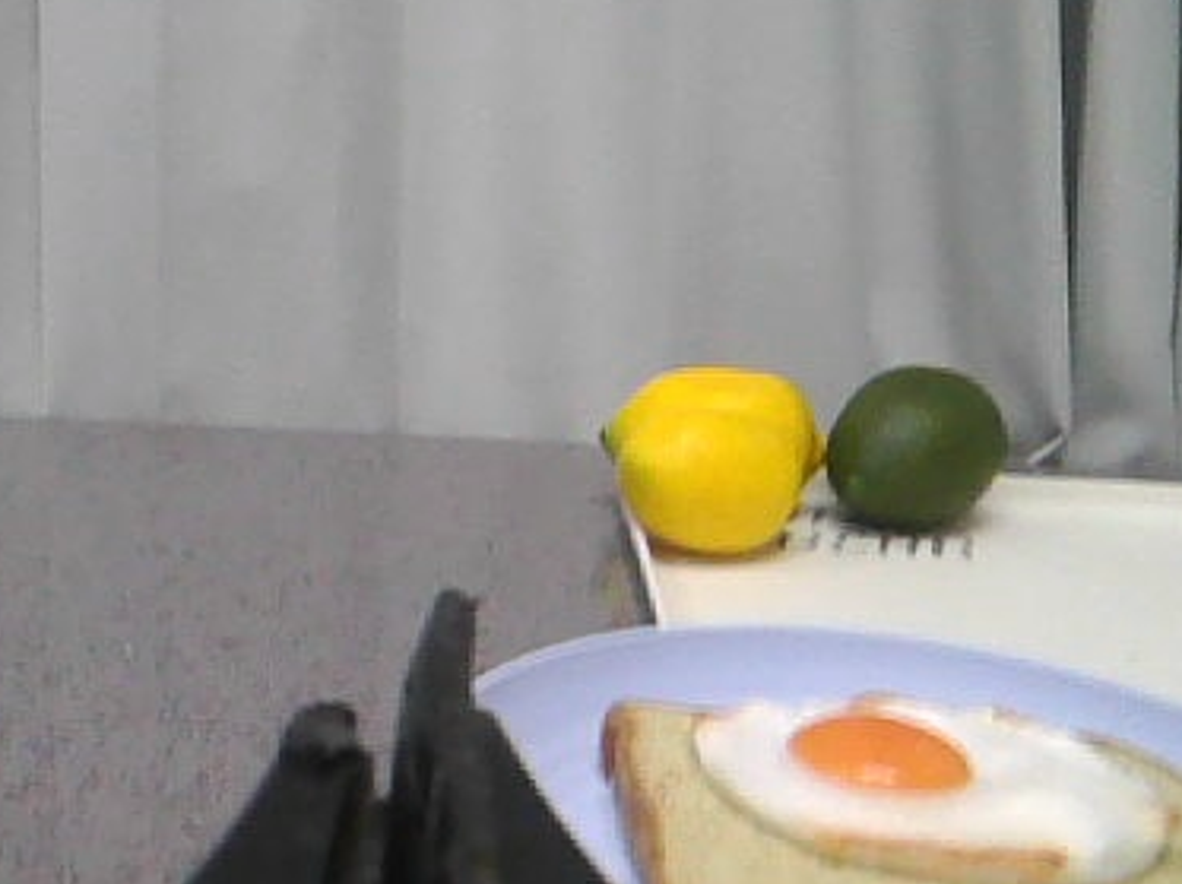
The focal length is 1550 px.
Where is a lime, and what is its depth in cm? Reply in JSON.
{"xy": [920, 442], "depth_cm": 63.0}
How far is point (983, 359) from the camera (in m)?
0.791
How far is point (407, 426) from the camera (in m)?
0.809
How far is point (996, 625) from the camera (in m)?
0.549
